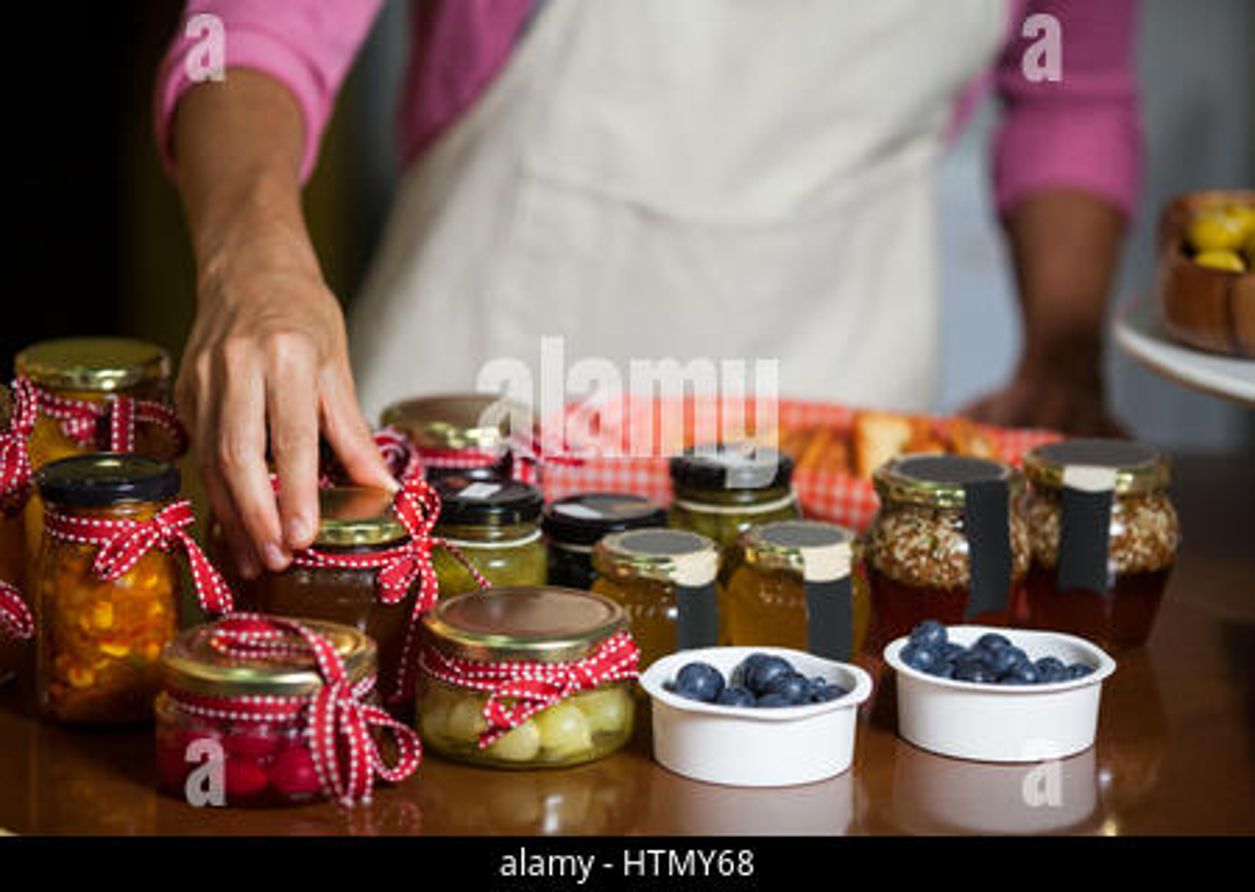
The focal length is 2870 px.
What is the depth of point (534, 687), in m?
1.295
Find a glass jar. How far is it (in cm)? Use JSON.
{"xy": [96, 609], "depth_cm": 133.3}
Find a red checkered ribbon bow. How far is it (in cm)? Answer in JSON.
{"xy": [322, 709], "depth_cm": 125.5}
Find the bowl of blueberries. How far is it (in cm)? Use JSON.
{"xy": [997, 692], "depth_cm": 132.8}
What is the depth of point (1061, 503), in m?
1.506
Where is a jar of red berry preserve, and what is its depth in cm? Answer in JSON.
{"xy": [274, 714], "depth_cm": 125.5}
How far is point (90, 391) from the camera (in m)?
1.491
